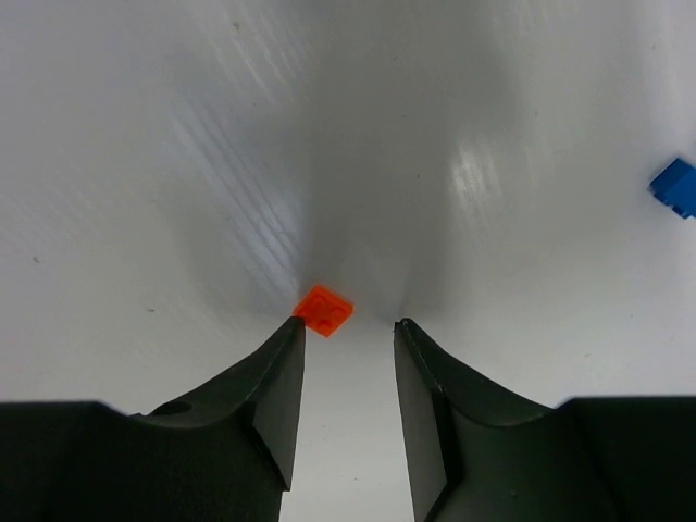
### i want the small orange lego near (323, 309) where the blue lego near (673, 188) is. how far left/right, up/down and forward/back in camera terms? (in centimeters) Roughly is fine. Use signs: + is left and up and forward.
-10, 4, -3

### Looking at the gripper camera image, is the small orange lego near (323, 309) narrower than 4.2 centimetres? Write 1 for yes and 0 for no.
1

